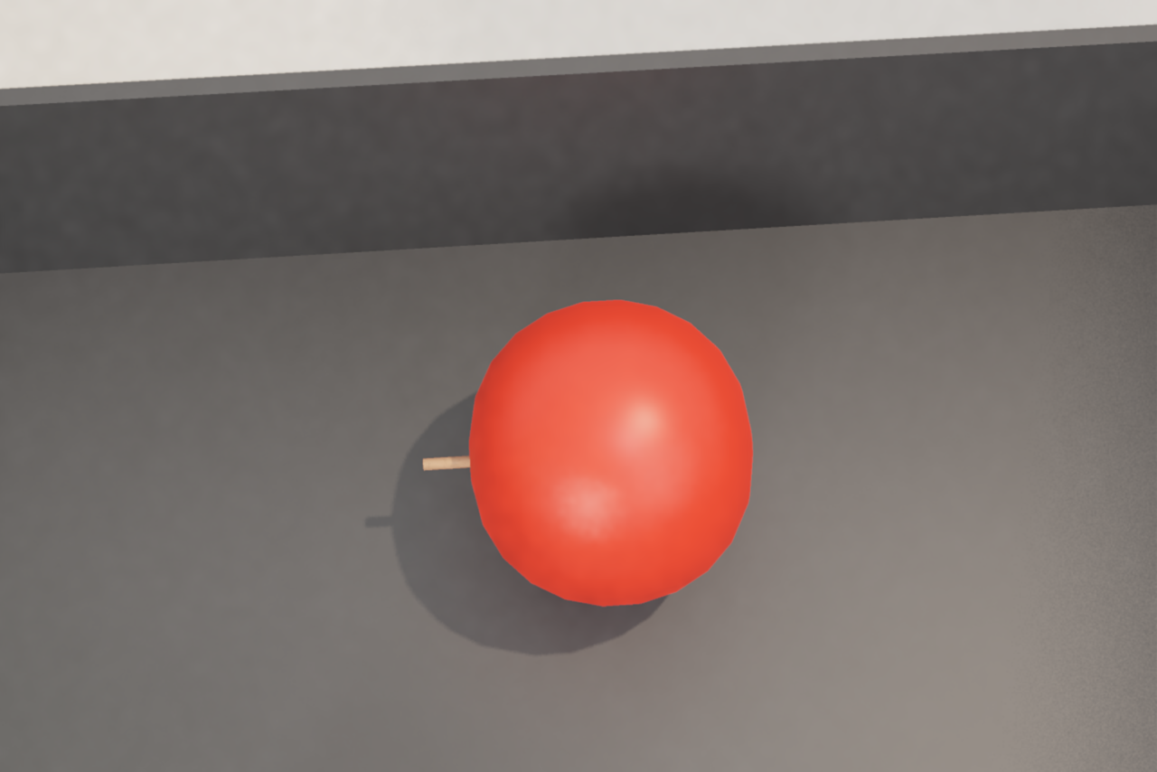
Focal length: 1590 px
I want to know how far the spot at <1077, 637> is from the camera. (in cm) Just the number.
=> 36.2
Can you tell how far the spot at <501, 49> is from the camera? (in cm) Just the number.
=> 153.8
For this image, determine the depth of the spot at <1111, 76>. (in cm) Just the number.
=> 35.2
